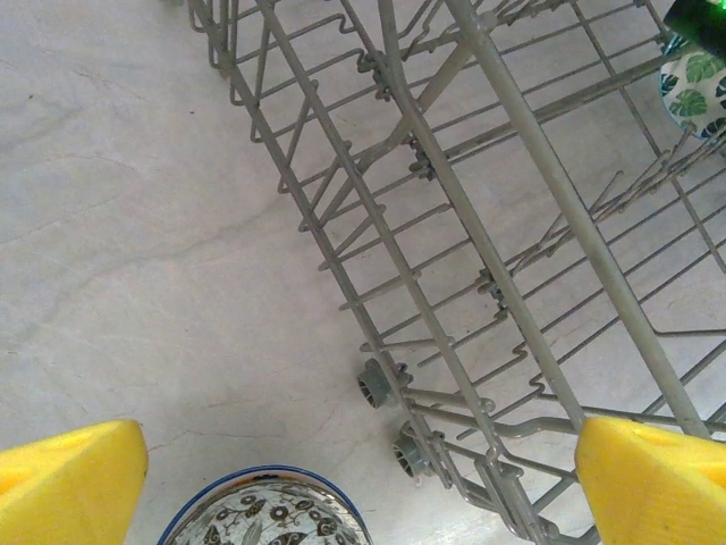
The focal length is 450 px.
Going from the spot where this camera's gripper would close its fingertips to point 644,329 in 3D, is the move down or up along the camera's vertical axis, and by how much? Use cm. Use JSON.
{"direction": "up", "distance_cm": 2.2}

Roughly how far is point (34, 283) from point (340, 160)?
8.94 inches

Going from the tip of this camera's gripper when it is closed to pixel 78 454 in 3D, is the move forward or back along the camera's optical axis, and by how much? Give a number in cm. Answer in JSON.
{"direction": "back", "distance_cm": 2.0}

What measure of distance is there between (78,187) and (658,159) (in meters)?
0.498

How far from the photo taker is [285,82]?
35.0cm

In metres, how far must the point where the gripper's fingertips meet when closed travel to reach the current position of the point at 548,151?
0.078

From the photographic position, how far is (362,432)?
31.4 centimetres

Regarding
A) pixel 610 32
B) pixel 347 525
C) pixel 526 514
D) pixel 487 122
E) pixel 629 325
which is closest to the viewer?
pixel 629 325

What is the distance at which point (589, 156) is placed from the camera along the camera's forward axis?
1.368 ft

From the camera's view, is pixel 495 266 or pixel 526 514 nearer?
pixel 495 266

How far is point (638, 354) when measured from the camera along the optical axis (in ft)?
1.281

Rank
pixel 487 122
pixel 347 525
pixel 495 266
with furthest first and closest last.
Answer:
pixel 487 122 → pixel 347 525 → pixel 495 266

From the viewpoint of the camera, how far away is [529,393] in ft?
1.163

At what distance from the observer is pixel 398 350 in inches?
13.11

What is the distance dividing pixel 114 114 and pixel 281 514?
28.6 cm

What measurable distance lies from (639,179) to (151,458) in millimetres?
463

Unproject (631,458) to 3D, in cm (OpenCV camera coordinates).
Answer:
(4.7, 3.2, 7.6)

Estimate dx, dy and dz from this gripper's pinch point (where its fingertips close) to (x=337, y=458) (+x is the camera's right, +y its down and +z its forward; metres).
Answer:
(-0.014, 0.091, 0.213)

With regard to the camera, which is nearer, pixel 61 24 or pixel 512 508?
pixel 512 508

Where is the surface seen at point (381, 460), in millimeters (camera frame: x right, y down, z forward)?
(18, 131, 313)

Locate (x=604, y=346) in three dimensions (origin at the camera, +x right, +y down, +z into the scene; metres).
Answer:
(0.214, 0.063, 0.383)

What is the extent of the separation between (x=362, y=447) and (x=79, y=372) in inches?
7.49

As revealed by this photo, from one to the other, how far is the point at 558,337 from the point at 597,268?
29.5cm

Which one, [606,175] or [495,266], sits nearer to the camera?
[495,266]

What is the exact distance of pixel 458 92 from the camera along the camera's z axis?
15.48 inches

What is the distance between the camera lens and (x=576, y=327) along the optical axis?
37.9cm

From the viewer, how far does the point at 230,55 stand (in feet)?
1.063
